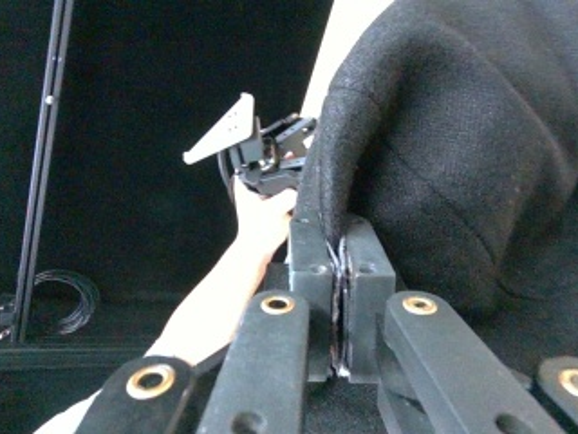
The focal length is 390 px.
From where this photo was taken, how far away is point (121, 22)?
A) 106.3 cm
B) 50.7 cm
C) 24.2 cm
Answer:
A
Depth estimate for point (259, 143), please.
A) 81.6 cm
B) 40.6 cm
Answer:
B
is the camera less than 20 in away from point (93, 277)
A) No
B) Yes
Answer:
A
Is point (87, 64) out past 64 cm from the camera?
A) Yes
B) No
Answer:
A
